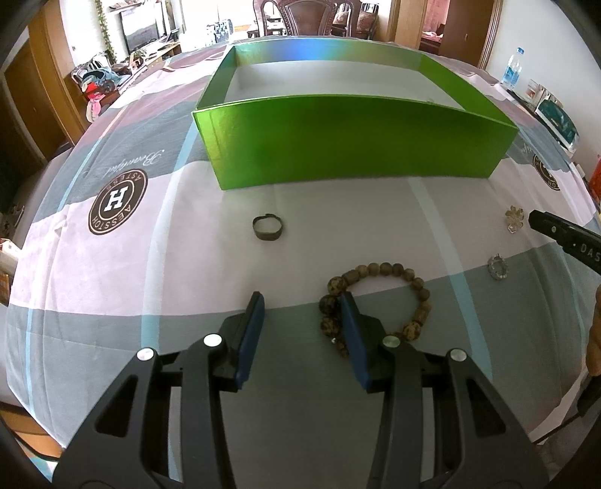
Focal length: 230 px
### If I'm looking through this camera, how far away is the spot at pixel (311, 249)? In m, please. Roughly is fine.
0.15 m

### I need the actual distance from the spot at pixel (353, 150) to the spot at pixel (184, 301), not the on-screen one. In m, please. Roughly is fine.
0.15 m

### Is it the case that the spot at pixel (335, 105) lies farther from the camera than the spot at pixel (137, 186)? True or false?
False

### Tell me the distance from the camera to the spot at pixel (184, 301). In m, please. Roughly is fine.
0.13 m

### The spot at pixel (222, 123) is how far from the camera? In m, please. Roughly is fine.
0.12 m

